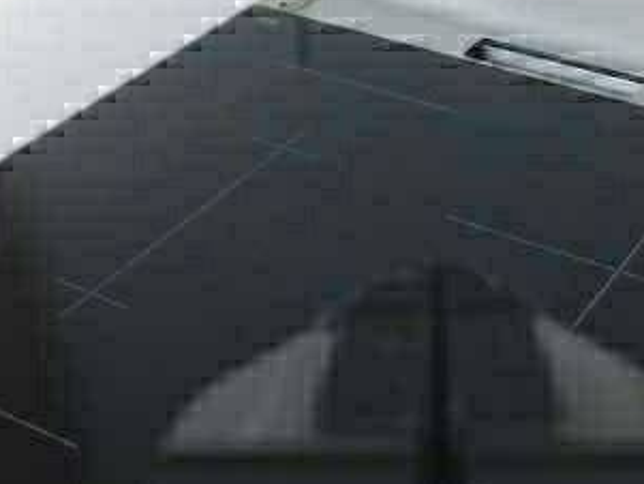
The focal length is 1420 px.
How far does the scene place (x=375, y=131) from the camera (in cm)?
95.4

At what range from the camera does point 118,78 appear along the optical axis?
3.421 ft

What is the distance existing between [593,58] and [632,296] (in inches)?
11.15

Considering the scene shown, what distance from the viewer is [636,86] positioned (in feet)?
3.243

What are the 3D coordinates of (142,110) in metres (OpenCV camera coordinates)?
(-0.122, -0.090, 0.993)

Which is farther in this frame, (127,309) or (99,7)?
(99,7)

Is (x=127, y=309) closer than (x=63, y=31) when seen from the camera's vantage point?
Yes

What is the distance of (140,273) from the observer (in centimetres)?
83.1

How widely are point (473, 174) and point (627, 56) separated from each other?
186 mm

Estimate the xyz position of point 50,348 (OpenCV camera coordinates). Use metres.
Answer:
(-0.143, 0.056, 0.777)

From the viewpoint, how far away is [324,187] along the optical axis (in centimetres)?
89.9

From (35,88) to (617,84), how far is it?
1.349ft

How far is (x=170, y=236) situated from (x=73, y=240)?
5.6 cm

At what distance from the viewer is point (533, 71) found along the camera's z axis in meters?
1.015

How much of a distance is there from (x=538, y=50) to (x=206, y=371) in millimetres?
414

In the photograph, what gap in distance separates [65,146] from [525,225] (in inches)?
12.32

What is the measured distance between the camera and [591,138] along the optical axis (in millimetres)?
931

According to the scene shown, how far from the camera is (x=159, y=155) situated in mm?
941

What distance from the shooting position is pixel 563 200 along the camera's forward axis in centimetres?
87.3

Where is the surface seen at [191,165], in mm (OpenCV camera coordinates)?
(-83, -49, 929)
